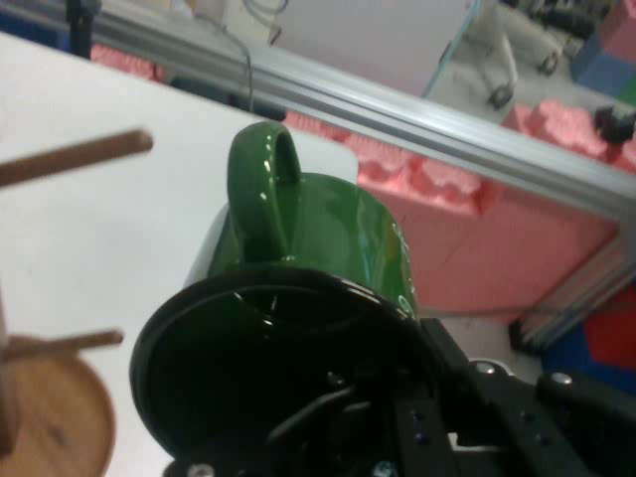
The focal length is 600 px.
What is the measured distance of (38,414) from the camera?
409 mm

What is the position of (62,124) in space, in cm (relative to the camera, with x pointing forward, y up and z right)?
(60.3, 11.3, -25.5)

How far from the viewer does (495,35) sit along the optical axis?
214.9 centimetres

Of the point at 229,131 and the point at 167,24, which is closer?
the point at 229,131

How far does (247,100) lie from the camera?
90.6cm

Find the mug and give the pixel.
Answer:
(308, 248)

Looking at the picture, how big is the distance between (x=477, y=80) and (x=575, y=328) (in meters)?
1.159

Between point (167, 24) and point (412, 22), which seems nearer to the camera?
point (167, 24)

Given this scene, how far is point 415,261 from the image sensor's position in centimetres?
122.4

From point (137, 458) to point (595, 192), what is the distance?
82.2 centimetres

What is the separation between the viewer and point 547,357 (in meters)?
1.337

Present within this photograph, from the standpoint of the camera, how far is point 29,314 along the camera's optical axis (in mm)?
472

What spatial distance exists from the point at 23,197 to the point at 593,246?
39.08 inches

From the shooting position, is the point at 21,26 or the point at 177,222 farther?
the point at 21,26

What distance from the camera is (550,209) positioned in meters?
1.078

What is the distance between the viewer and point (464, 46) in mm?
2296

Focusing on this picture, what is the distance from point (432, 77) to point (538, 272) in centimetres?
45.4

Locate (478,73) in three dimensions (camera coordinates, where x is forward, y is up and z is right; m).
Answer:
(2.194, 0.599, 0.579)
